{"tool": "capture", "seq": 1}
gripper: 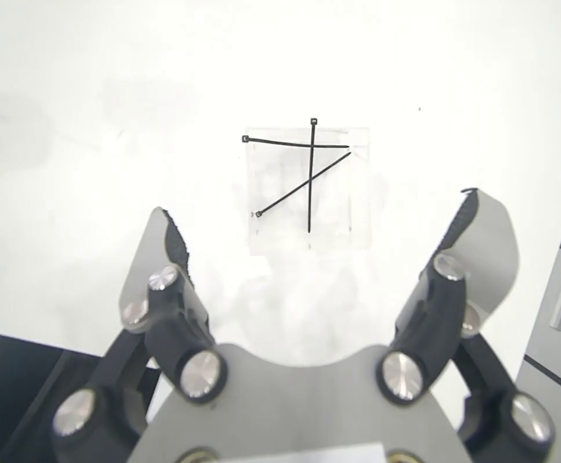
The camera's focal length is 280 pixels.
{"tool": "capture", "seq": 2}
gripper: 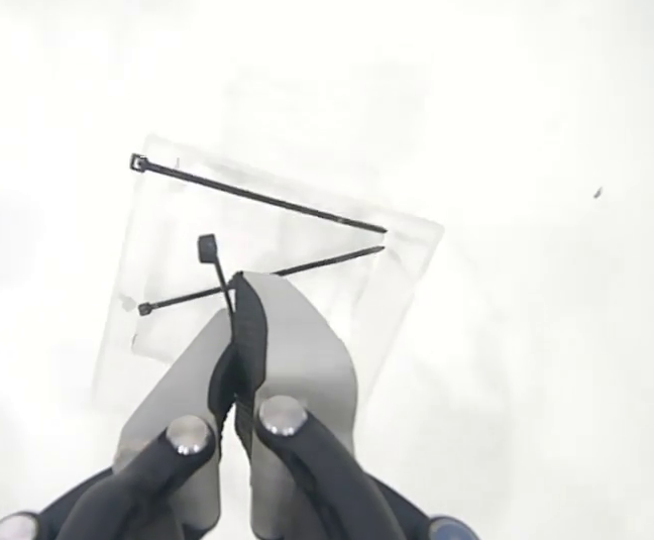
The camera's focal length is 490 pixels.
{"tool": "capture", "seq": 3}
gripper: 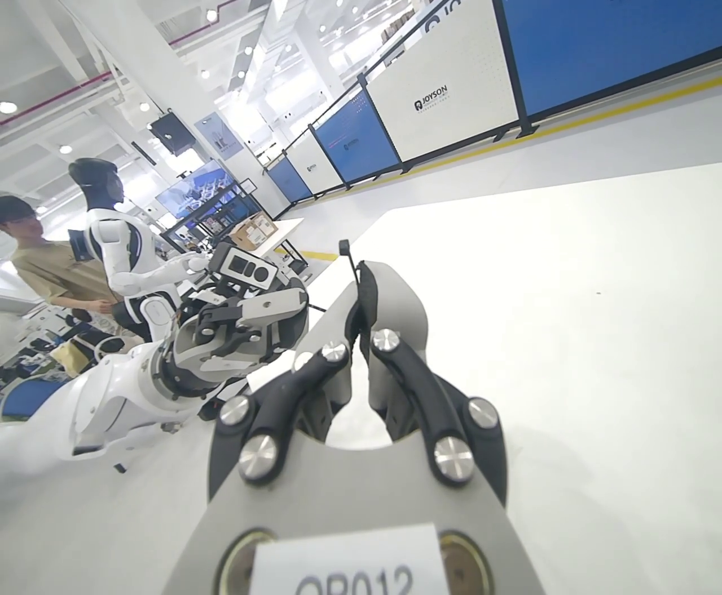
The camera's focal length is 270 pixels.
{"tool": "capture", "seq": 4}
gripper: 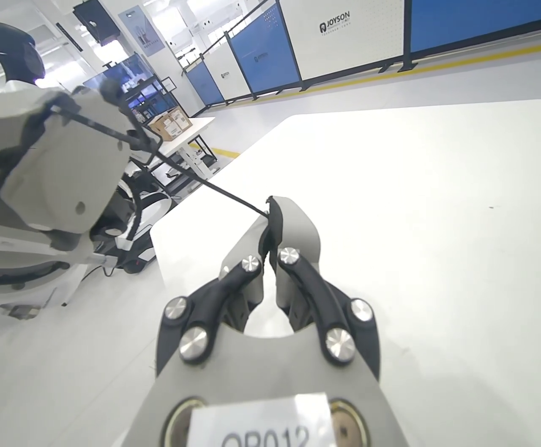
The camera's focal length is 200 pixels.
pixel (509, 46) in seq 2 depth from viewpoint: 17.6 centimetres.
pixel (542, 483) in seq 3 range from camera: 18.6 centimetres.
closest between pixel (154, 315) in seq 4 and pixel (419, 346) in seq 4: Pixel (419, 346) in seq 4.
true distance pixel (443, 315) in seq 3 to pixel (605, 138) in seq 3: 191.1 centimetres.
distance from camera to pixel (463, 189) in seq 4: 23.5 centimetres.
